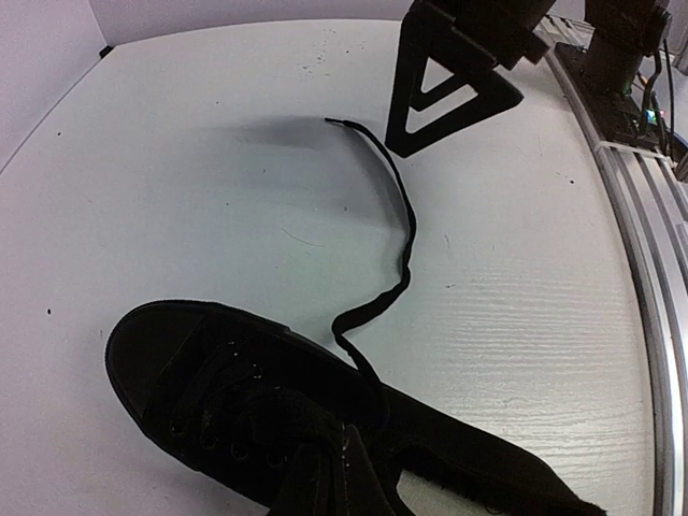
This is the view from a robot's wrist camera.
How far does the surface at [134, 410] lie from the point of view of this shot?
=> Roughly 15.0 centimetres from the viewpoint.
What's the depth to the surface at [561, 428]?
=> Around 16.3 centimetres.
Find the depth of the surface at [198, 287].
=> Somewhere near 23.2 centimetres.
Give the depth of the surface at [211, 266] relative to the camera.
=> 24.1 centimetres.
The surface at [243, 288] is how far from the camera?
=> Its depth is about 22.9 centimetres.
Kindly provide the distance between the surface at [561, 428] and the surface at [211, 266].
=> My estimate is 24.4 centimetres.
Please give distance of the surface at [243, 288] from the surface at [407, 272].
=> They're about 10.5 centimetres apart.
